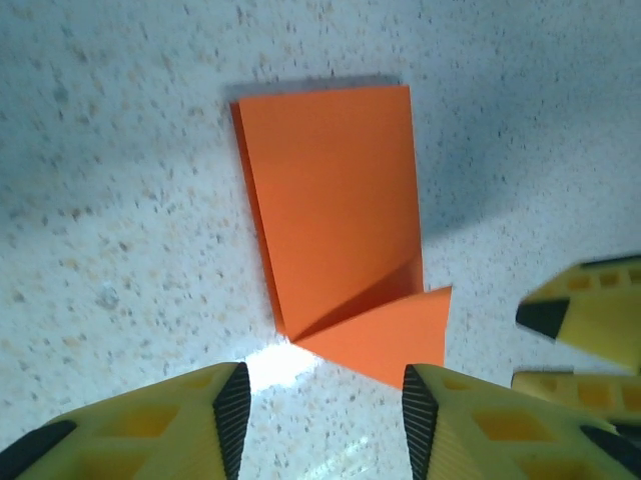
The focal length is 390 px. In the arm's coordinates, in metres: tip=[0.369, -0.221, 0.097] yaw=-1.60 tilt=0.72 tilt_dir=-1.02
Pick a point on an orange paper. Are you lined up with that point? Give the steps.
Orange paper: pixel (328, 155)
Where the gripper would land if it went straight down: (206, 304)
Offset right in the picture ~ 0.057 m
Offset up in the picture ~ 0.064 m
Picture right, in the arm's axes = (cos(yaw), sin(yaw)) = (cos(-1.60), sin(-1.60)) = (-0.029, -1.000)
Picture up, in the arm's axes = (-sin(yaw), cos(yaw)) = (1.000, -0.029)
Move = offset right * picture right + offset up * picture up = 0.057 * (-0.029, -1.000) + 0.064 * (1.000, -0.029) = (0.062, -0.059) m
New position = tip + move = (0.369, -0.221) + (0.062, -0.059) = (0.431, -0.280) m
Length of the move = sqrt(0.062**2 + (-0.059)**2) = 0.086 m
Lined up (within 0.02 m)? 0.086 >= 0.02, so no
